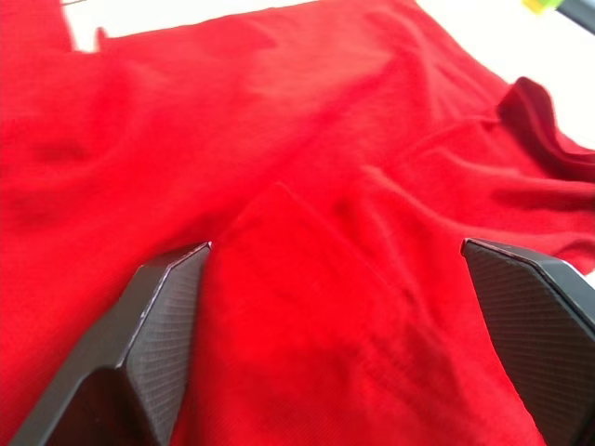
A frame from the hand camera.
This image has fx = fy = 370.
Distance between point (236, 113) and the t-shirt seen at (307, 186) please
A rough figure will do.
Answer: 32 mm
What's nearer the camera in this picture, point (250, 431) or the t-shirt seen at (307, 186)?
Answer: point (250, 431)
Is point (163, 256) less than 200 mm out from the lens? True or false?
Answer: true
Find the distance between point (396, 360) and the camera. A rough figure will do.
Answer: 93 mm
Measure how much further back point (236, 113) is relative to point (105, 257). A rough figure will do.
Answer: 30 mm
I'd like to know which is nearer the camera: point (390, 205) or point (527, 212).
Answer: point (390, 205)
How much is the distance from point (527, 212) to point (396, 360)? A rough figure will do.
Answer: 98 mm
